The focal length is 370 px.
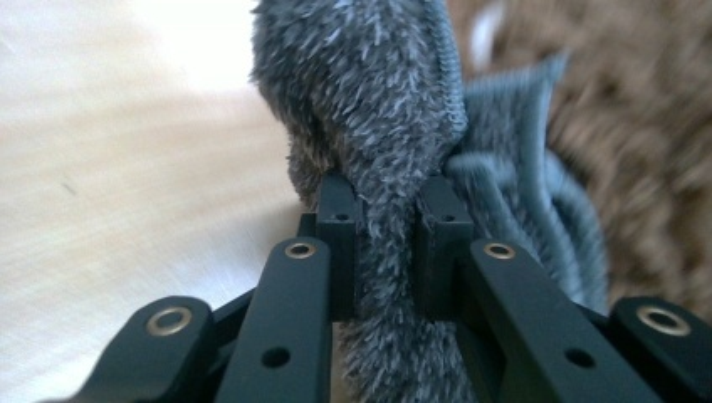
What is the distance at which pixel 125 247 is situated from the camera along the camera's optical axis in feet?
0.450

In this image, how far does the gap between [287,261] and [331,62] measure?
5.3 cm

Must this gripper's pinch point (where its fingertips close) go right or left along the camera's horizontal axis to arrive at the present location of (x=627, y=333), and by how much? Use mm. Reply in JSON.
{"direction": "right", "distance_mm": 34}

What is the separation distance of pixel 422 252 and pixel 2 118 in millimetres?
185

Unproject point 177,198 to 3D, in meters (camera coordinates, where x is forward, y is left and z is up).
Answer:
(0.151, 0.074, 0.001)

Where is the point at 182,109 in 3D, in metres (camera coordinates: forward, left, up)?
(0.173, 0.083, 0.044)

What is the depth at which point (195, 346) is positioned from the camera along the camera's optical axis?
0.055m

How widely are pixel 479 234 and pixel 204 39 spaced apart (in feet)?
0.595

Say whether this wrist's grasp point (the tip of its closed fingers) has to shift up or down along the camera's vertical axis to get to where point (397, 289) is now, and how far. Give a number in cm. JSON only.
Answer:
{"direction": "down", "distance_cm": 2.0}

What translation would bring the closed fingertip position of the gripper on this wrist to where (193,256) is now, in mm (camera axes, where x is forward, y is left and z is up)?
(29, 73, -19)

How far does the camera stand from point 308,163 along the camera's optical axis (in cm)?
12.1

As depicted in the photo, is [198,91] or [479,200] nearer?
[479,200]

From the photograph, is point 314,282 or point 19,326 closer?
point 314,282

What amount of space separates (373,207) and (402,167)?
0.013 m

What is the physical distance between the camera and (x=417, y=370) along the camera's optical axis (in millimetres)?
90

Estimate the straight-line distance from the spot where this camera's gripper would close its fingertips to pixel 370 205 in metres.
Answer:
0.020

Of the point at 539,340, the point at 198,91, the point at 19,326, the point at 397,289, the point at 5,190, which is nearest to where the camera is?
the point at 539,340

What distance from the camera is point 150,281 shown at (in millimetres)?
133

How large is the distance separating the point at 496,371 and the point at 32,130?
0.639 ft

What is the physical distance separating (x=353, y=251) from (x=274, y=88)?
51 millimetres

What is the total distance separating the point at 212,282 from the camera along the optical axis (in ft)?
0.451

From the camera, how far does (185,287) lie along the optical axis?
134 mm

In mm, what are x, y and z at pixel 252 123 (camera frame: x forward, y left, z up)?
(177, 50, 38)

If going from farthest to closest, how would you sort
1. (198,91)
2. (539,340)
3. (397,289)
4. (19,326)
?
(198,91), (19,326), (397,289), (539,340)

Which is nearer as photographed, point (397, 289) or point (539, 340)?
point (539, 340)

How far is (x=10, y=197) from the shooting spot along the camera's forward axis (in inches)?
5.44

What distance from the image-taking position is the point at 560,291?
6.4cm
